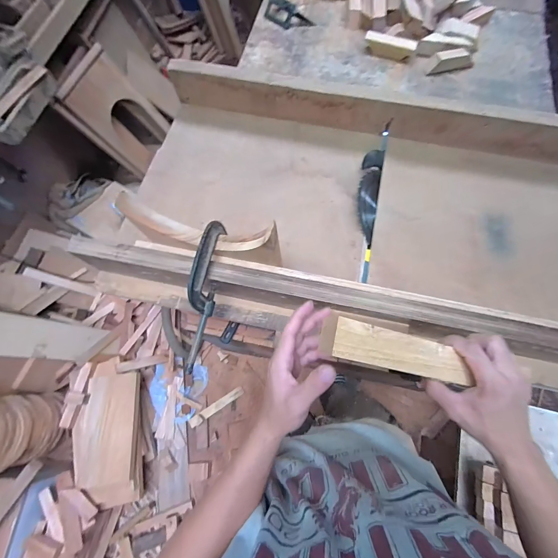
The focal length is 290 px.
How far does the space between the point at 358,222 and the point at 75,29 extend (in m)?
1.96

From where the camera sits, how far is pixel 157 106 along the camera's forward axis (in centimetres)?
210.7

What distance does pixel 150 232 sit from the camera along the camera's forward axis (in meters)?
0.53

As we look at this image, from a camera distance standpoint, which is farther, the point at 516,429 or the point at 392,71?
the point at 392,71

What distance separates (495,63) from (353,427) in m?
1.25

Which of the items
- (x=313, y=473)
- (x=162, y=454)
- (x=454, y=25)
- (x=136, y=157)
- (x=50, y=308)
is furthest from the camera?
(x=136, y=157)

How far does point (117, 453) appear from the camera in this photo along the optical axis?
119.8 cm

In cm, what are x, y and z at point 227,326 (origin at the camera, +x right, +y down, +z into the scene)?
(-16.2, 15.5, 94.4)

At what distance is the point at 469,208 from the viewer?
67.9 centimetres

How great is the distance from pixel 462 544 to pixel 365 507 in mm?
80

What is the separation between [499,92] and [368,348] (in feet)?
3.59

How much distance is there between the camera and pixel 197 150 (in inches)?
32.46

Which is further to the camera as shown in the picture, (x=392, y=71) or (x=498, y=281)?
(x=392, y=71)

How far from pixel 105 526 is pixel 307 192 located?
1.66m

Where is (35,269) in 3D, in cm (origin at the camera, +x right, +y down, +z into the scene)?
(-119.5, -4.4, 152.2)

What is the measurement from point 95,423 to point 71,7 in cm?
198.6

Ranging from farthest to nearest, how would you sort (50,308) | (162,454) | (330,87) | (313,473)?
(50,308)
(162,454)
(330,87)
(313,473)

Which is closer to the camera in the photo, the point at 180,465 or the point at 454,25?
the point at 454,25

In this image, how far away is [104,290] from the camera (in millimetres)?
677

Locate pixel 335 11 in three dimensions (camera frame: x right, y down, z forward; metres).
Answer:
(0.215, -0.983, 1.078)

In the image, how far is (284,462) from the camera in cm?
39.8

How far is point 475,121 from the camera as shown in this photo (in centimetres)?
68.6

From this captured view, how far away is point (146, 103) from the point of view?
80.26 inches
